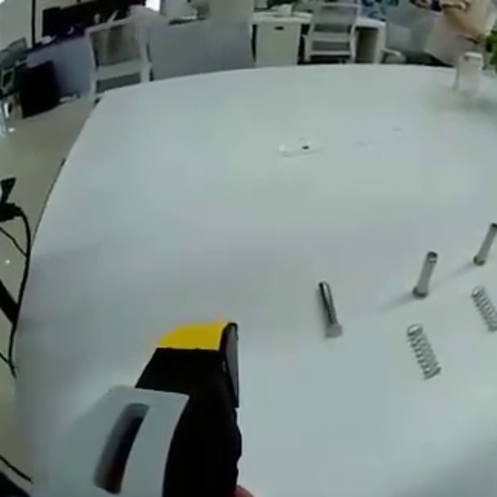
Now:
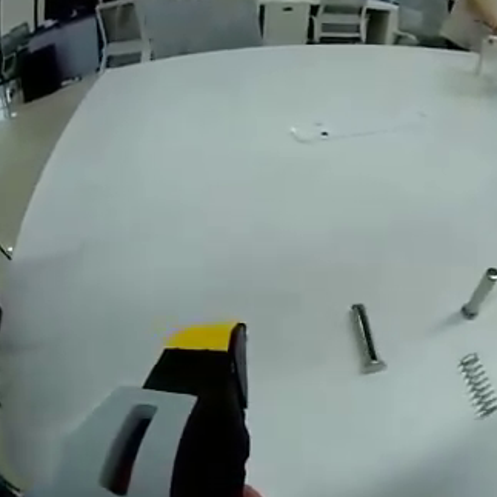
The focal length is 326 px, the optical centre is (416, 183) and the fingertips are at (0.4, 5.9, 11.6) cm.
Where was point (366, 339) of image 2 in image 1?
[329, 309]
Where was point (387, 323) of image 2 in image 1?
[346, 298]
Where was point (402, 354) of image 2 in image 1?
[358, 323]
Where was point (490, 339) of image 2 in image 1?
[437, 315]
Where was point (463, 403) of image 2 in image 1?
[409, 367]
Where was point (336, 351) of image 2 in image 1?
[304, 320]
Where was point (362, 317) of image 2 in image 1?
[326, 292]
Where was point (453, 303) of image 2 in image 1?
[406, 285]
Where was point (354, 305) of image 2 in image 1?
[320, 283]
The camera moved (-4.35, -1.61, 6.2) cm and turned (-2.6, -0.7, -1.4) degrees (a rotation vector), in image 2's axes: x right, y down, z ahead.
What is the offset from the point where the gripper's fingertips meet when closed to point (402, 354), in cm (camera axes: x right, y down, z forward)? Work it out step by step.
Match in image 1: (358, 323)
Lens distortion: too large to triangulate
Depth ≈ 23.2 cm
Right of the camera ≈ -1.1 cm
Down from the camera ≈ 13.6 cm
Offset = (right, down, depth) − fingertips = (-1.1, 13.6, 23.2) − (0.4, 5.9, 11.6) = (-1.5, 7.7, 11.6) cm
Between the fingers? no
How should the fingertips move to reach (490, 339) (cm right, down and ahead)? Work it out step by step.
Match in image 1: (437, 315)
Lens distortion: too large to triangulate
Depth ≈ 25.7 cm
Right of the camera ≈ 6.4 cm
Down from the camera ≈ 13.7 cm
Offset = (right, down, depth) − fingertips = (6.4, 13.7, 25.7) − (0.4, 5.9, 11.6) = (6.0, 7.8, 14.1) cm
Between the fingers? no
